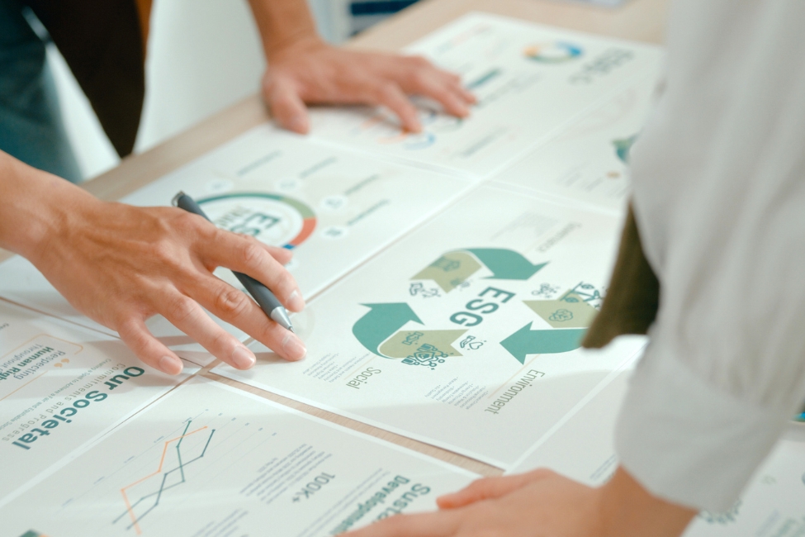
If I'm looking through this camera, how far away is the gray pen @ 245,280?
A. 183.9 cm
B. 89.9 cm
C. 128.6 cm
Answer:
B. 89.9 cm
